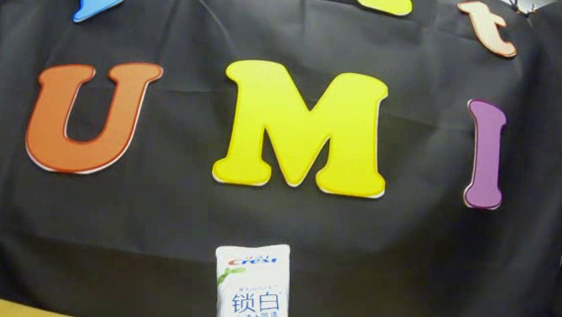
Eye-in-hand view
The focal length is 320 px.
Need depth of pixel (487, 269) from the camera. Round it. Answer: 61cm.
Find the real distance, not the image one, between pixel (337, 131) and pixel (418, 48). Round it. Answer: 36cm.
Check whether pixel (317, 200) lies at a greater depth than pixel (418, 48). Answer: No.
